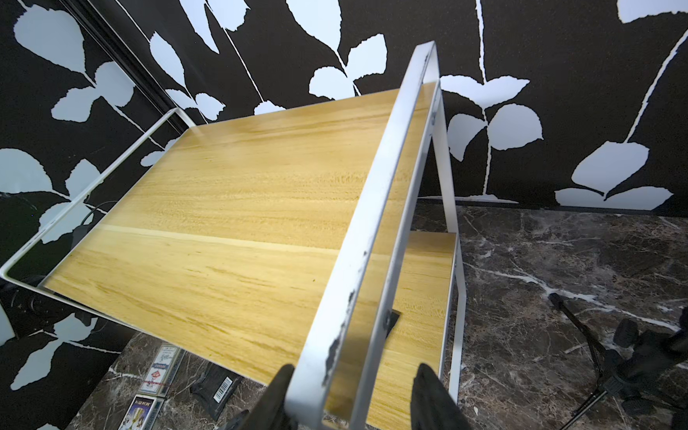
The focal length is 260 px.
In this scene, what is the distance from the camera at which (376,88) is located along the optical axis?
0.437 m

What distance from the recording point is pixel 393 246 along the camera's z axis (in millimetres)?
117

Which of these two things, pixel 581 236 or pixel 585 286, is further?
pixel 581 236

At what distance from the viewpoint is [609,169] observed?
38.2 cm

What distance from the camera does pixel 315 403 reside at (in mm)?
68

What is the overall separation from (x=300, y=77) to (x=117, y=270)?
400 millimetres

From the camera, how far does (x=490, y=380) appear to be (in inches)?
13.27

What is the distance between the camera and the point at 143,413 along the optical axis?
0.479 metres

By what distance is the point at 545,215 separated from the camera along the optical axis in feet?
1.449

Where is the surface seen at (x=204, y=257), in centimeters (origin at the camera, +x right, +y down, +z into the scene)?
(-8.6, 2.5, 16.4)

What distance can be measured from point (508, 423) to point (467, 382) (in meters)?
0.057

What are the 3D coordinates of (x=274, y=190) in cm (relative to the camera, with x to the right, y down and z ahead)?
(-4.7, -1.5, 17.9)

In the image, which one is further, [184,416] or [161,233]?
[184,416]

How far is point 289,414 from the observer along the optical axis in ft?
0.236

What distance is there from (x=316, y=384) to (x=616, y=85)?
445 mm

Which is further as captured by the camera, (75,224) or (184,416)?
(75,224)

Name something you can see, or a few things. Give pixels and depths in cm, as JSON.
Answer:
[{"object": "shelf", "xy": [232, 209], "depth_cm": 18.3}]

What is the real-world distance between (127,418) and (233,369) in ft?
1.930
